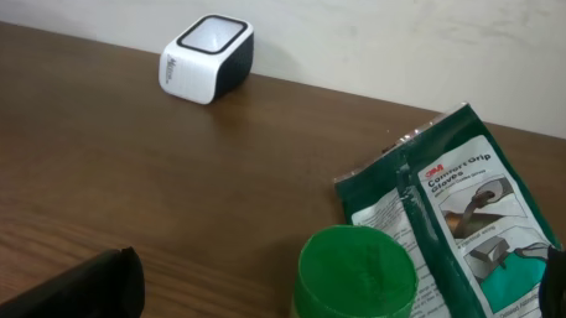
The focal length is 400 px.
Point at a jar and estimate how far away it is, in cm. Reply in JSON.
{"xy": [357, 277], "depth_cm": 21.0}
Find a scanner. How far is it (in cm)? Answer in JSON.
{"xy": [206, 58], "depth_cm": 51.3}
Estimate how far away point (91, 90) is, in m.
0.523
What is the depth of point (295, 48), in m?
0.620
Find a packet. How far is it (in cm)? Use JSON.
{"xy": [465, 215], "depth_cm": 26.6}
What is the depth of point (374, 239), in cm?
23.3
